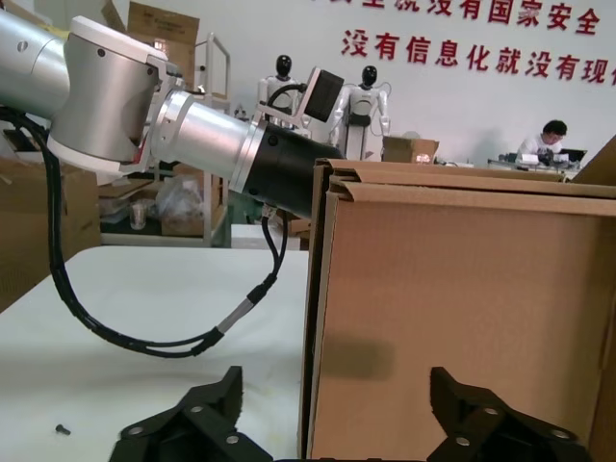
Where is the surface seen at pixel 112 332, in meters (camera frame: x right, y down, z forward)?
(-0.208, 0.105, 0.394)

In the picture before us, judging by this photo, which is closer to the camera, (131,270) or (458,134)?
(131,270)

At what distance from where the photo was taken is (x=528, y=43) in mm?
4110

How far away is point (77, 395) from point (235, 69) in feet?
13.119

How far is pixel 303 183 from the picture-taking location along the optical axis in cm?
34.8

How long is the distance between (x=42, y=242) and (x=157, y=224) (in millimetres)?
541

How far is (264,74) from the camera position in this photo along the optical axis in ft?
12.837

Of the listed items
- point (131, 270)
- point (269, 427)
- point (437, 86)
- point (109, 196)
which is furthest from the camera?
point (437, 86)

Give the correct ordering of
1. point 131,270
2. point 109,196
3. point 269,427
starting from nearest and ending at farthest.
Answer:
point 269,427 < point 131,270 < point 109,196

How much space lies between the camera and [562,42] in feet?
13.565

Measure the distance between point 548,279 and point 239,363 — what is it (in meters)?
0.333

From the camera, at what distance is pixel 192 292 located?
0.586 m

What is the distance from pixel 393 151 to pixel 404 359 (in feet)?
9.054

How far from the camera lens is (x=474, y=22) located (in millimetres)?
3998

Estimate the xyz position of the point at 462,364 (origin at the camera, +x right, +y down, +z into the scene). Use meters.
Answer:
(0.084, 0.072, 0.206)

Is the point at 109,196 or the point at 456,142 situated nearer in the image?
the point at 109,196

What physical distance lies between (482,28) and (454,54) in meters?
0.390

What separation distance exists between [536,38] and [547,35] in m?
0.121

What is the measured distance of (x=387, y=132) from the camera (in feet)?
12.175

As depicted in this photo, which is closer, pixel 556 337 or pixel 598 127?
pixel 556 337

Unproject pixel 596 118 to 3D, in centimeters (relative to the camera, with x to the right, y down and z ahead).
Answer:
(336.5, -134.7, 438.2)

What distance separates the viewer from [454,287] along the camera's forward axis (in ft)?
0.642

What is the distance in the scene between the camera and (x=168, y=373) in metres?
0.401
